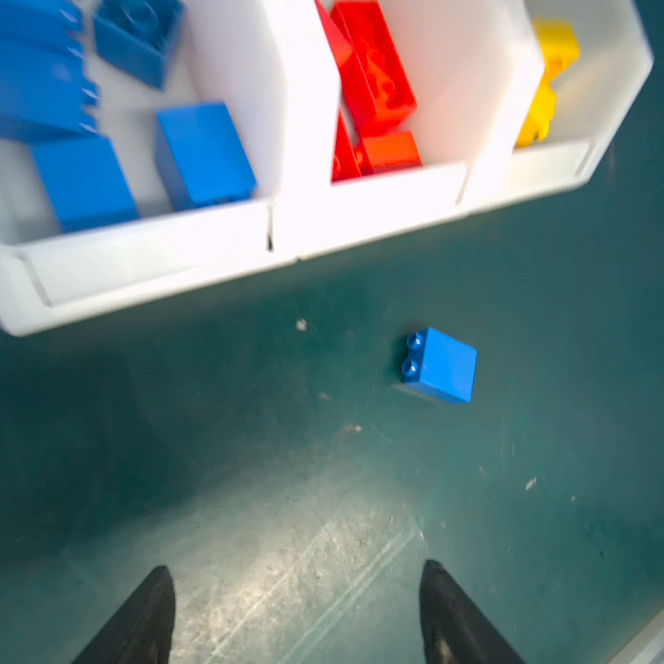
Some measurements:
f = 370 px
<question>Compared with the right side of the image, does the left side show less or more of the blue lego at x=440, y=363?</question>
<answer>Less.</answer>
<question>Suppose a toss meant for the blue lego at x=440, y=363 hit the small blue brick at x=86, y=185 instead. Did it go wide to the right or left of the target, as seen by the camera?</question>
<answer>Left.</answer>
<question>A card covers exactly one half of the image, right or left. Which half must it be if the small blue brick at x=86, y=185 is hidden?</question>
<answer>Left.</answer>
